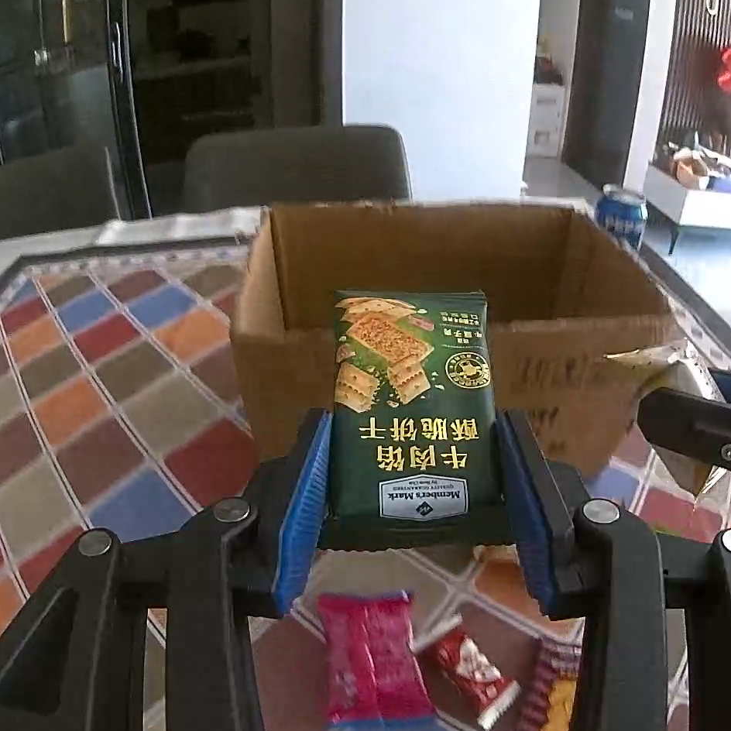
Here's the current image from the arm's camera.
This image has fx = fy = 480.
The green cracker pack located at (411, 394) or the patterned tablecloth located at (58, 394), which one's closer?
green cracker pack
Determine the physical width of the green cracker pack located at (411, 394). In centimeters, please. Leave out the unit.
4.2
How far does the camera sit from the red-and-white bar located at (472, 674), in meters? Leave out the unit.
0.182
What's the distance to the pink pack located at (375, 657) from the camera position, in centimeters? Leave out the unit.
19.4
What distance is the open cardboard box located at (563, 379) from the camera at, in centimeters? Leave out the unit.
23.3
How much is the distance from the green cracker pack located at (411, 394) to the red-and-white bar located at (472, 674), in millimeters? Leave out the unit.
173
